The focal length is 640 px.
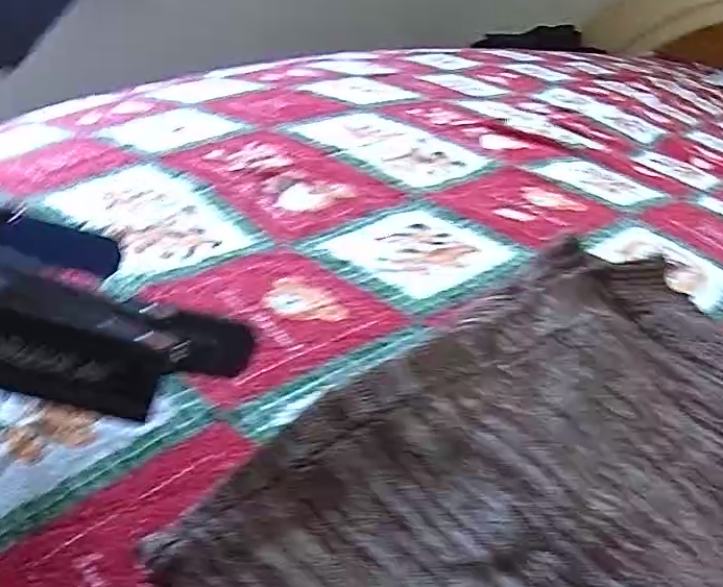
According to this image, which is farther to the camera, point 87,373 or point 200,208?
point 200,208

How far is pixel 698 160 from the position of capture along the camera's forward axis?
60.9cm

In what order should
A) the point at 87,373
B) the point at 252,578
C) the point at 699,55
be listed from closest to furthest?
the point at 87,373
the point at 252,578
the point at 699,55

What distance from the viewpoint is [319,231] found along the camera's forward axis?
34.1 cm

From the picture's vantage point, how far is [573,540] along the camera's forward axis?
163 mm

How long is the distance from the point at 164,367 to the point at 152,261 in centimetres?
18.4

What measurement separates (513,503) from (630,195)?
0.321m

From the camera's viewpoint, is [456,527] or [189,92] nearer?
[456,527]

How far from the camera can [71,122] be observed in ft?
1.665

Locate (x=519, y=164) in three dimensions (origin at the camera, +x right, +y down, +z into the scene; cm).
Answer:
(11.0, -9.8, 45.4)

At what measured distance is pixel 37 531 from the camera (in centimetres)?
16.4

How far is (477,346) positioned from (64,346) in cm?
14.1

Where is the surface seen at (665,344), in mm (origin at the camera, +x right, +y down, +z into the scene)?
(127, 17, 250)

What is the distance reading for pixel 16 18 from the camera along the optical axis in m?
0.112

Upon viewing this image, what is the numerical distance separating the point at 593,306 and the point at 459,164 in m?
0.206

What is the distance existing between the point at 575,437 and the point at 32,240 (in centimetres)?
20.3

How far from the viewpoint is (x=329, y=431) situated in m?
0.177

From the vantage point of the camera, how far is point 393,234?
1.118 ft

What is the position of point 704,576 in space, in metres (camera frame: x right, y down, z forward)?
(0.100, 0.078, 0.153)

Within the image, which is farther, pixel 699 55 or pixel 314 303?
pixel 699 55

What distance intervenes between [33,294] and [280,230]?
0.222 m

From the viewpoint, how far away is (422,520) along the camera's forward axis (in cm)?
17.1

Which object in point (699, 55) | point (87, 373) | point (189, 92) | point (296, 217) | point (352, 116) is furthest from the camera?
point (699, 55)
